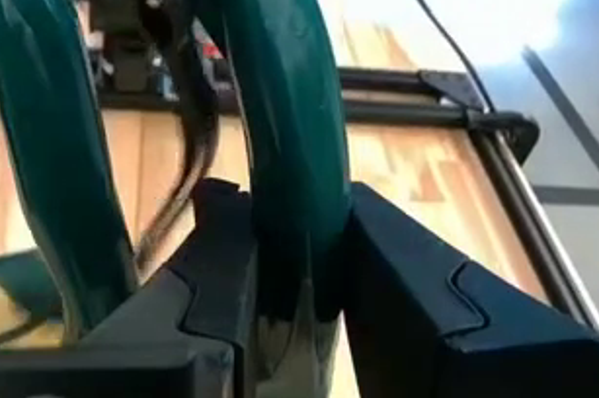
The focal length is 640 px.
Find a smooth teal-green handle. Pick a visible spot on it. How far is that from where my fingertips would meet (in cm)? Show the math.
Where the fingertips would meet: pixel (307, 216), depth ≈ 10.9 cm
Smooth teal-green handle: pixel (22, 8), depth ≈ 7.7 cm
Ahead = object depth - fingertip depth = 7.7 - 10.9 = -3.2 cm
Right of the fingertips ≈ -3.8 cm
Down from the fingertips ≈ -3.1 cm
Total distance = √(ahead² + right² + down²) = √((-3.2)² + (-3.8)² + (-3.1)²) = 5.9 cm
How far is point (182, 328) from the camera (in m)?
0.061
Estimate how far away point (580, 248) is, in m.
1.715
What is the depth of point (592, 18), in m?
2.690
